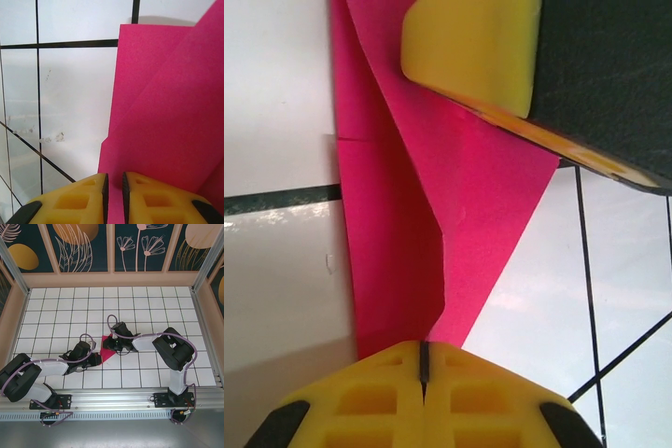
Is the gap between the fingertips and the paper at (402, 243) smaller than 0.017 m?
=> No
